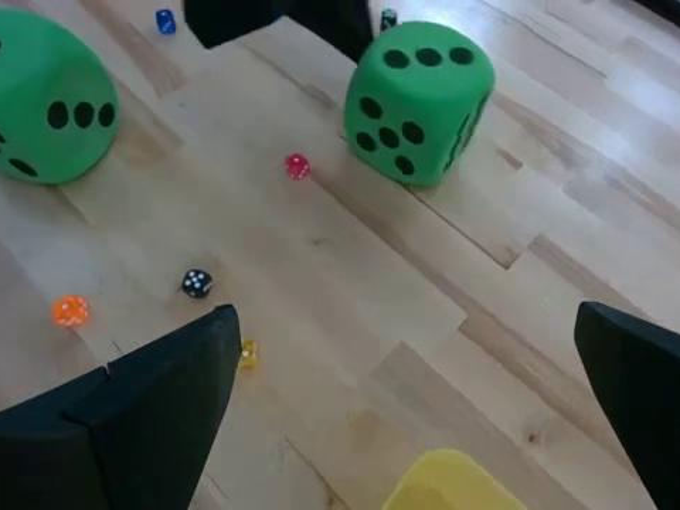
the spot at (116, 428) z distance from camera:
6.6 cm.
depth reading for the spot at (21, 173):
31.8 cm.
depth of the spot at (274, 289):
30.3 cm.
